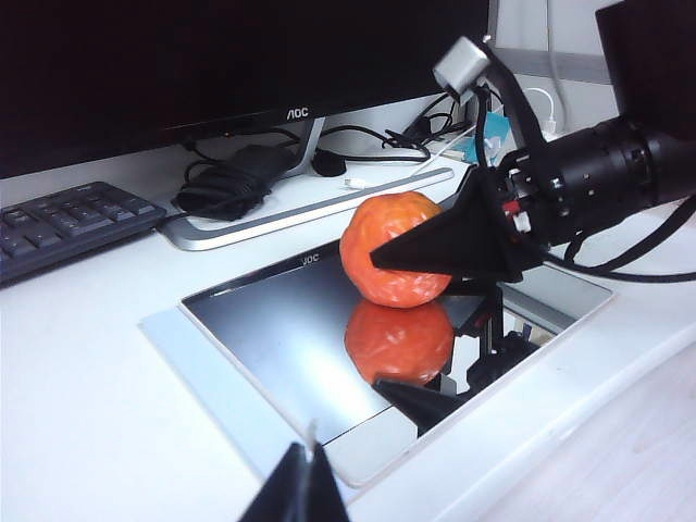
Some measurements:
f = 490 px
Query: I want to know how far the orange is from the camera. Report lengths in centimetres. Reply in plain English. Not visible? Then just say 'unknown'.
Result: About 30.7 centimetres.
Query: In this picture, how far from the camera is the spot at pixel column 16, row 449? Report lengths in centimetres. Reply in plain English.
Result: It's roughly 24.2 centimetres from the lens.
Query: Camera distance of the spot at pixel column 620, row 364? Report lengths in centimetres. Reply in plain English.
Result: I'd estimate 28.1 centimetres.
